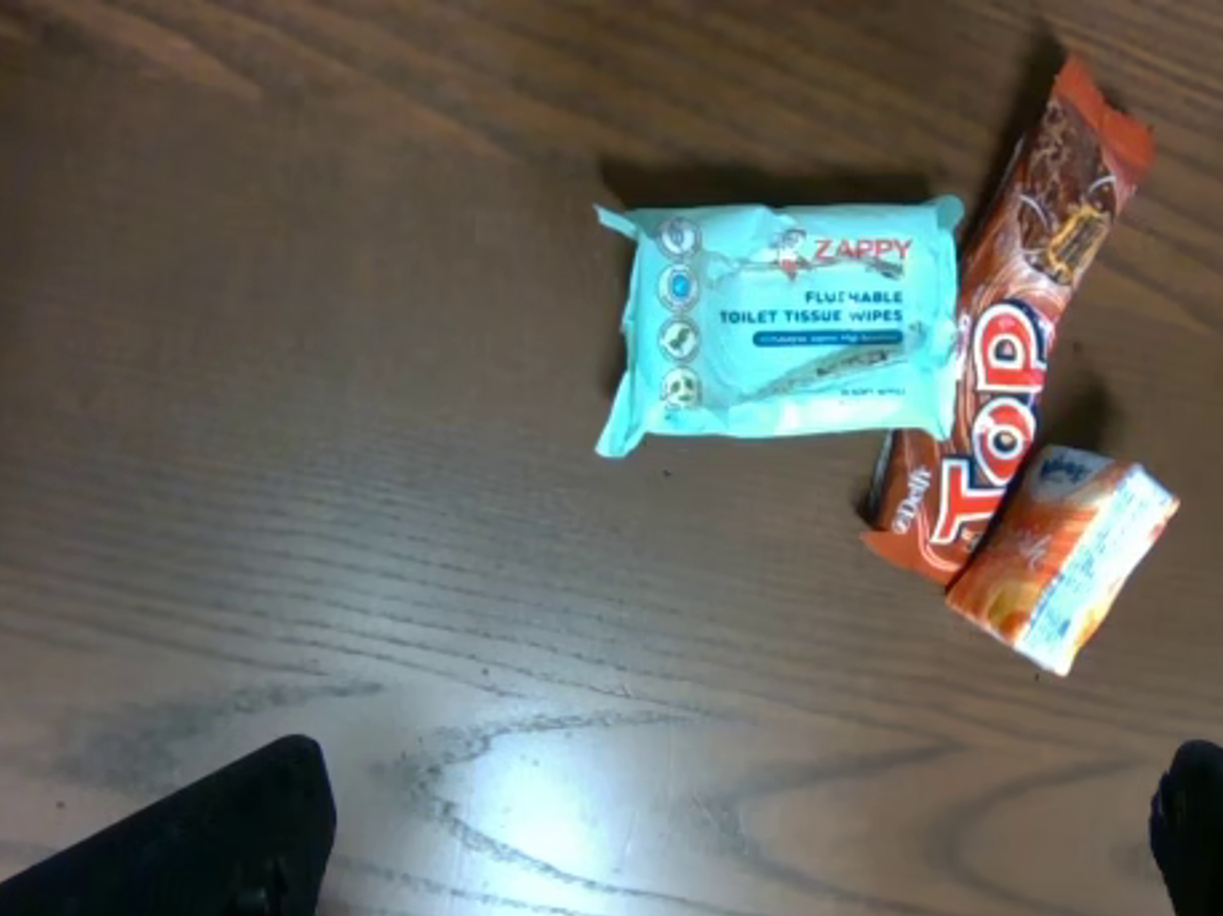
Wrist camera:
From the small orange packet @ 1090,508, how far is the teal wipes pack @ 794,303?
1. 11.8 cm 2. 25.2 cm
1.
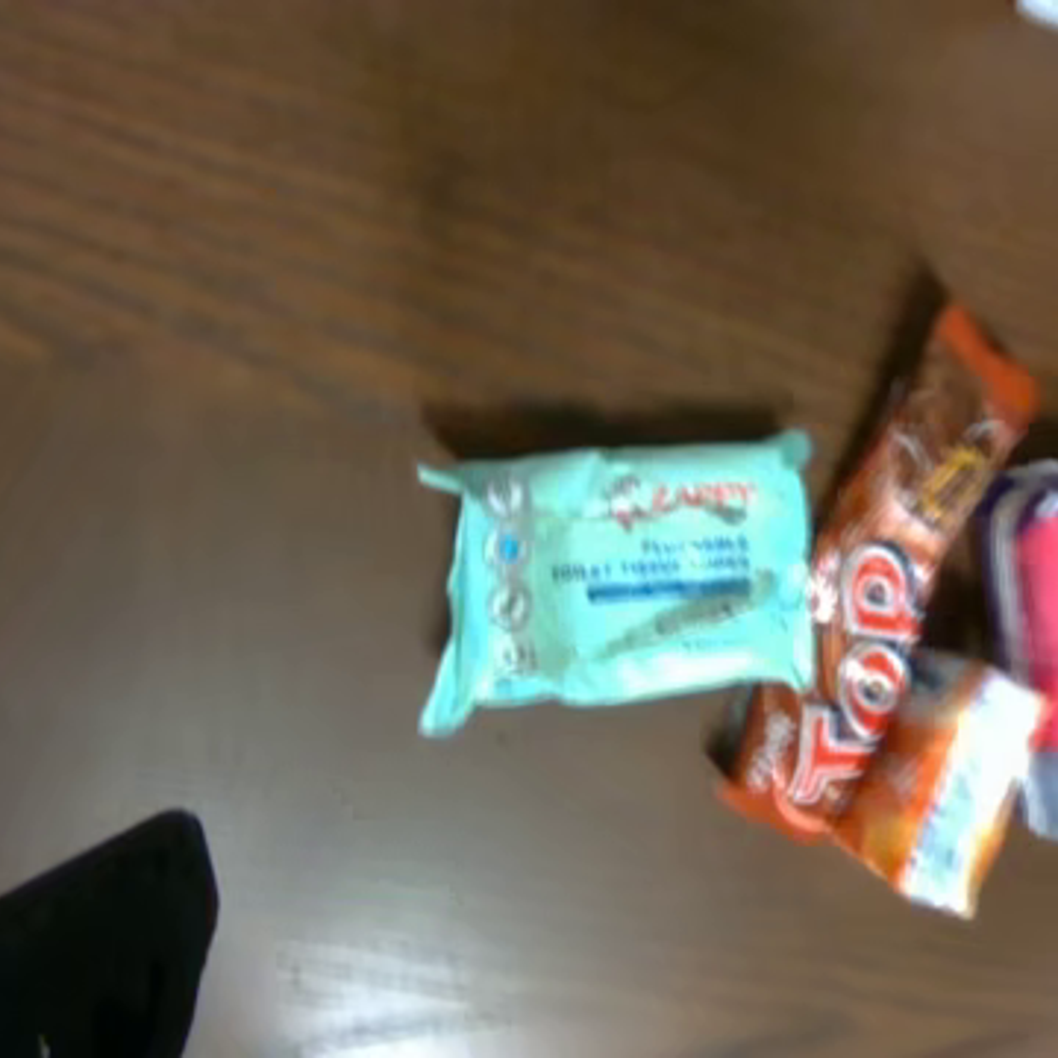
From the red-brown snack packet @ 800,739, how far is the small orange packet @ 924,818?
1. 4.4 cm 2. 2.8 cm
1.
